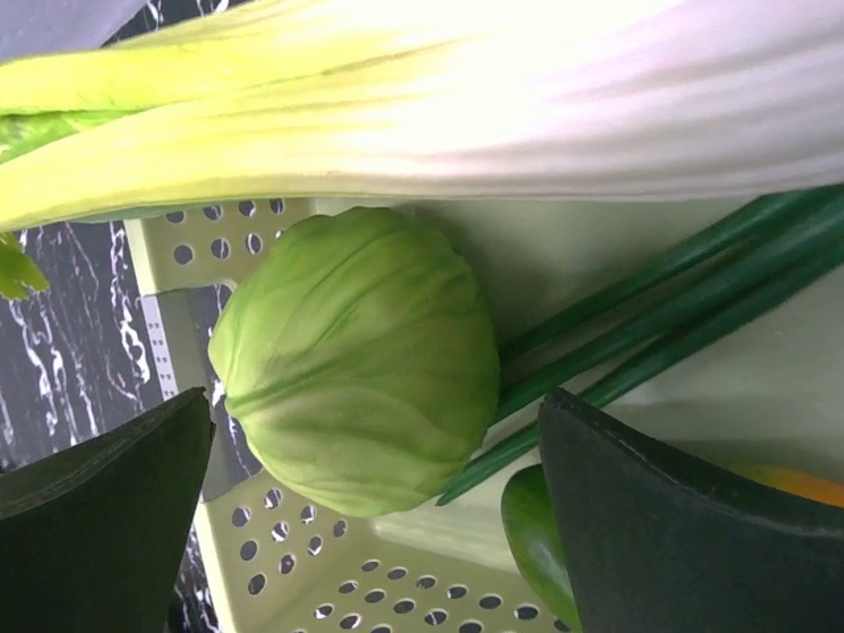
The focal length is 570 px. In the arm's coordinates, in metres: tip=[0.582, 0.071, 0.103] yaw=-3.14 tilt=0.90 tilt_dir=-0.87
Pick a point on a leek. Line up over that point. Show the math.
Leek: pixel (480, 118)
Going straight down, the gripper lands at: (381, 391)
Error right in the image ≈ 0.042 m
Error up in the image ≈ 0.063 m
Image right, in the arm's axes = (cos(yaw), sin(yaw)) = (cos(-3.14), sin(-3.14)) = (-1.000, -0.002)
Image up, in the arm's axes = (-sin(yaw), cos(yaw)) = (0.002, -1.000)
Move = error right * image right + error up * image up = 0.042 * (-1.000, -0.002) + 0.063 * (0.002, -1.000) = (-0.042, -0.063) m
New position = tip + move = (0.582, 0.071) + (-0.042, -0.063) = (0.540, 0.008) m
Distance to move = sqrt((-0.042)^2 + (-0.063)^2) = 0.076 m
Already lined up (within 0.02 m)? 0.076 >= 0.02, so no
